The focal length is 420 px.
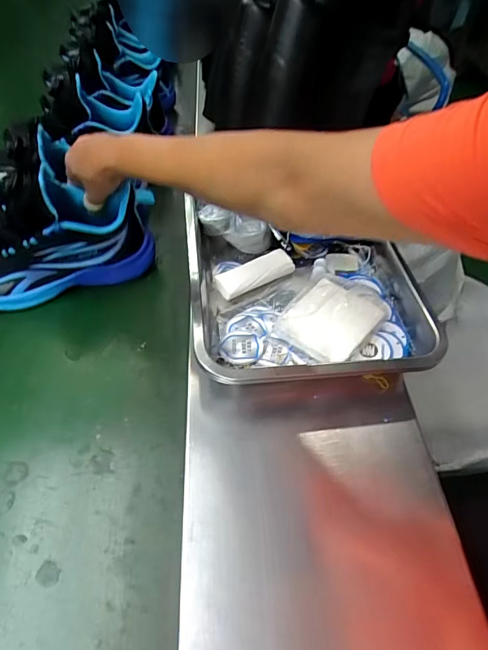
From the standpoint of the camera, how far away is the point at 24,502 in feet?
1.26

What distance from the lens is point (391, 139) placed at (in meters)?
0.26

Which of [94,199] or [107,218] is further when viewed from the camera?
[107,218]

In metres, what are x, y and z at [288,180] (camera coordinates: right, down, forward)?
(0.035, -0.114, 0.335)

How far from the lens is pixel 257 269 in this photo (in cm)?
53.6

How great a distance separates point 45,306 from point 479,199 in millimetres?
492

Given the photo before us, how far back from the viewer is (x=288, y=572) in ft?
1.15

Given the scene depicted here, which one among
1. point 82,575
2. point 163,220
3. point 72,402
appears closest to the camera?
point 82,575

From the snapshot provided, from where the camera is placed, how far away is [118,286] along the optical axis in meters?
0.57

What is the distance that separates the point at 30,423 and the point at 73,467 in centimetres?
7.5

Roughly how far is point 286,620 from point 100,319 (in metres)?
0.38

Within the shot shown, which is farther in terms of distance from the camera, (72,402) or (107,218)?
(107,218)

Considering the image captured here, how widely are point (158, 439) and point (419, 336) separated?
308 millimetres

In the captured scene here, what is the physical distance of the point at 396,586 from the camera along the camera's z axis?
357 mm

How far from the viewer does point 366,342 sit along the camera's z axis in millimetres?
465

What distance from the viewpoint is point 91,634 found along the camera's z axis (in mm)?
327

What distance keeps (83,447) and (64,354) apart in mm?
129

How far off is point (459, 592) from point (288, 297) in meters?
0.34

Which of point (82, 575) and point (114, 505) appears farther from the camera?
point (114, 505)

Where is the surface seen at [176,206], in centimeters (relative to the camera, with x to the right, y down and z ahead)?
(-11.3, -19.8, 70.7)

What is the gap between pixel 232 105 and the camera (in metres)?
0.82

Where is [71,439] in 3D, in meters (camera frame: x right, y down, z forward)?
(-0.174, 0.115, 0.426)

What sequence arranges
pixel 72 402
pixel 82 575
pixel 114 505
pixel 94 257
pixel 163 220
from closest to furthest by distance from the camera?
pixel 82 575 → pixel 114 505 → pixel 72 402 → pixel 94 257 → pixel 163 220
